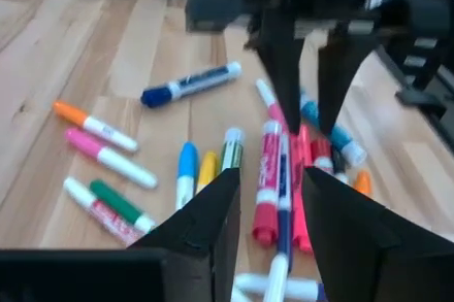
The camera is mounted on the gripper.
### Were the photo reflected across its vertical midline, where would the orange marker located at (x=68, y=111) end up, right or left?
right

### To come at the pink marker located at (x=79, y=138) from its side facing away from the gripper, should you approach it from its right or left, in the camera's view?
left

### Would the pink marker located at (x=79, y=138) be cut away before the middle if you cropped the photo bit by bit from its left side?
yes

